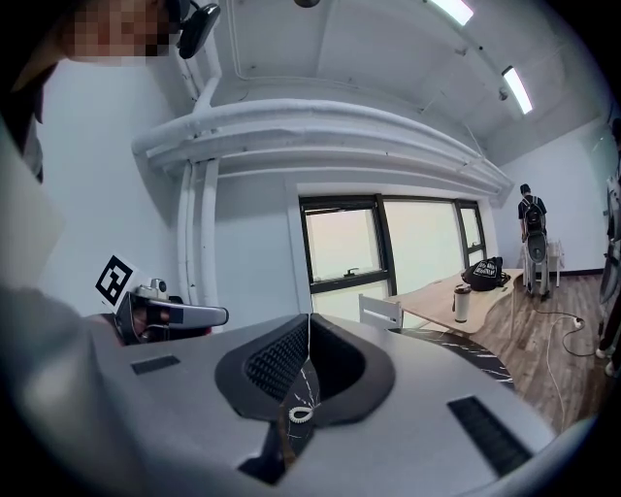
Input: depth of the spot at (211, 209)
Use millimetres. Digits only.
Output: 866
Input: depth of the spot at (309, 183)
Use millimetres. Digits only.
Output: 1200
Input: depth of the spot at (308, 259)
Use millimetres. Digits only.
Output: 1418
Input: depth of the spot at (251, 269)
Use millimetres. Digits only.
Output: 1040
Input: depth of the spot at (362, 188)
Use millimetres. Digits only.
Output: 1407
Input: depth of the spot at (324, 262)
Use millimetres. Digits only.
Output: 1498
